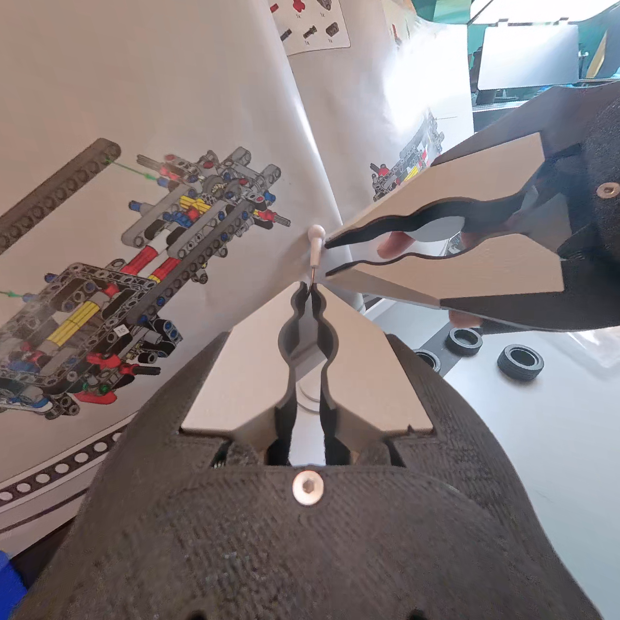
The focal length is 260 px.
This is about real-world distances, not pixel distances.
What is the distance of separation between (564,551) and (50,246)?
38.9 centimetres

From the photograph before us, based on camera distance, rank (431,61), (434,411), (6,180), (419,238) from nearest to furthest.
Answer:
1. (434,411)
2. (6,180)
3. (419,238)
4. (431,61)

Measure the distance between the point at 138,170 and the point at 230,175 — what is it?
0.122 ft

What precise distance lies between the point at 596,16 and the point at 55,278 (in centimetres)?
70.0

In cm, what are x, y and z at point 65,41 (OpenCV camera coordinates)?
(-8.5, -9.3, 9.0)

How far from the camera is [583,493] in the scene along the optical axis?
0.24 metres

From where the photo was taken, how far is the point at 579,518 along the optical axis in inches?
8.82

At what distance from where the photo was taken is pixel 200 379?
78 mm

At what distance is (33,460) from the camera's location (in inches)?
4.35

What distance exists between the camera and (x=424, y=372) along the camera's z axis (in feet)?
0.26

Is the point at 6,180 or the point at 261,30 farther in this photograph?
the point at 261,30

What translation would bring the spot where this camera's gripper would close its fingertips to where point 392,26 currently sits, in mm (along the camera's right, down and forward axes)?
(57, -182, 28)

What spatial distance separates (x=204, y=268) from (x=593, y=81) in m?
0.62

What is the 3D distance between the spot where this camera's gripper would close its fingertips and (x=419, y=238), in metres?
0.07

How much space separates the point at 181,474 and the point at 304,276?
0.11 meters

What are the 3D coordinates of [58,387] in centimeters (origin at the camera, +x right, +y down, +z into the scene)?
(-10.4, 3.2, 10.8)

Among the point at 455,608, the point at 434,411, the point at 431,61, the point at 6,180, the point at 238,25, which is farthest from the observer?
the point at 431,61

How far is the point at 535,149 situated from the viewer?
0.10m

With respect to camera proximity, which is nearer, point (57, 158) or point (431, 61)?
point (57, 158)

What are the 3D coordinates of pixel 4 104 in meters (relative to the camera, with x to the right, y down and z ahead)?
(-0.102, -0.068, 0.087)

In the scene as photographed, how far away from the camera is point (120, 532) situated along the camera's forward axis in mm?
44

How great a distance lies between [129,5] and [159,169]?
5.4 cm

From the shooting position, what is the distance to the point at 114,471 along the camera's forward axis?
5.6 centimetres

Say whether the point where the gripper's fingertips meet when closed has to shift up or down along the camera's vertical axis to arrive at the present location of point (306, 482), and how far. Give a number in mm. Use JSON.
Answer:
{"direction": "down", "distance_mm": 49}

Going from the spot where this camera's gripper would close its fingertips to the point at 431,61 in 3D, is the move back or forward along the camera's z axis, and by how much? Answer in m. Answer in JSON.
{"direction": "forward", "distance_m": 0.074}

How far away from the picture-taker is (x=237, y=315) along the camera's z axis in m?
0.14

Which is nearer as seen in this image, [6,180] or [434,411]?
[434,411]
